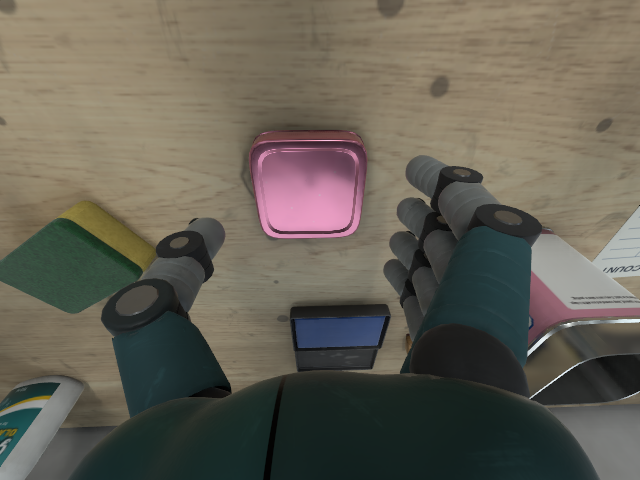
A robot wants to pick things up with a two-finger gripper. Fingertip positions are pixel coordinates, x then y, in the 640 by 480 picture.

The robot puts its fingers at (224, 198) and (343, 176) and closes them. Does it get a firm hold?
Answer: No

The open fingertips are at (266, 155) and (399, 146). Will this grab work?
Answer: No

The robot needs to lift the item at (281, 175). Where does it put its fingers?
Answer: [[246, 188], [369, 185]]

